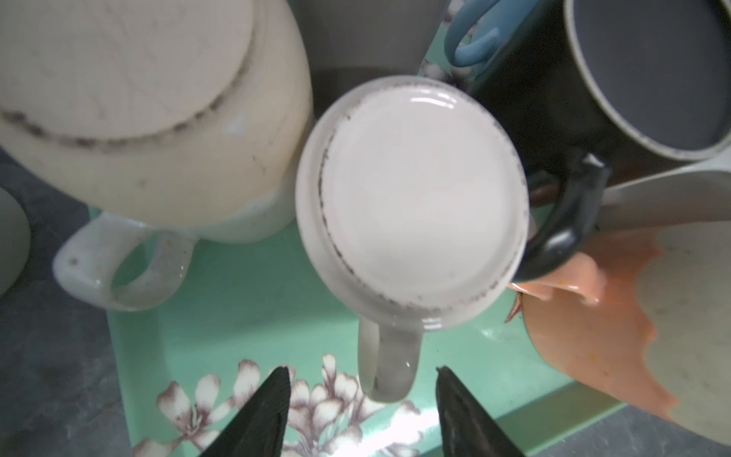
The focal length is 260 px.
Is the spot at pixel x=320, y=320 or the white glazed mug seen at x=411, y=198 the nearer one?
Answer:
The white glazed mug seen at x=411, y=198.
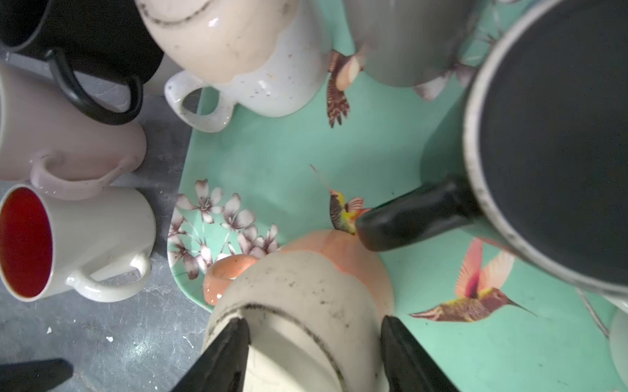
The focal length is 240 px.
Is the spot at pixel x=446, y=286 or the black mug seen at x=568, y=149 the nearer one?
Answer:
The black mug seen at x=568, y=149.
